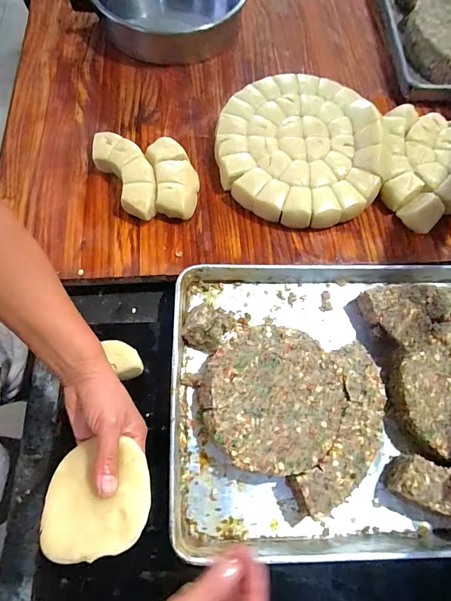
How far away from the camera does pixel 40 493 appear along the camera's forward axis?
1.599 feet

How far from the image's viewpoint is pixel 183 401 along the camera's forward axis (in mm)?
512

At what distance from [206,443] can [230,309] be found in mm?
208

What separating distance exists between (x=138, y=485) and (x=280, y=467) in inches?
8.40

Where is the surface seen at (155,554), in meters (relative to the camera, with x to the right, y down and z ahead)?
(-0.093, 0.338, 0.460)

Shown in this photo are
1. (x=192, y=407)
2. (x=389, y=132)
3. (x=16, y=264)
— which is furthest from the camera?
(x=389, y=132)

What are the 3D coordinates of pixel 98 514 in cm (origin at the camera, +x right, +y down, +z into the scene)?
(-11.1, 18.6, 30.1)

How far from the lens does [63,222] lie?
58.7 centimetres

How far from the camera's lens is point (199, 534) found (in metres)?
0.464

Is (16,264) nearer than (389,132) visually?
Yes

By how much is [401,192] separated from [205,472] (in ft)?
1.827

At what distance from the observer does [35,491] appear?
0.489 metres

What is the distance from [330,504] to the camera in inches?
17.40

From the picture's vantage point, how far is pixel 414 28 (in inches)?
30.14

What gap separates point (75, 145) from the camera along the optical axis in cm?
64.8

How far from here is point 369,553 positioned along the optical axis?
17.15 inches

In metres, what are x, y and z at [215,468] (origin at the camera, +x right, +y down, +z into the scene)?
(-0.015, 0.238, 0.491)

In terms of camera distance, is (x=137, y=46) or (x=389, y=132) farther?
(x=137, y=46)

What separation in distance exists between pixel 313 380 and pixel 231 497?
0.199 m

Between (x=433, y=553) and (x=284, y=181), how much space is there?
1.829 ft

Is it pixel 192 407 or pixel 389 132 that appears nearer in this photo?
pixel 192 407

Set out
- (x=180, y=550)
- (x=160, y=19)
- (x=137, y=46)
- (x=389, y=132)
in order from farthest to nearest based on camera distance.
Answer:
(x=160, y=19) > (x=137, y=46) > (x=389, y=132) > (x=180, y=550)

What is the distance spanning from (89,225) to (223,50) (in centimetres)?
51.3
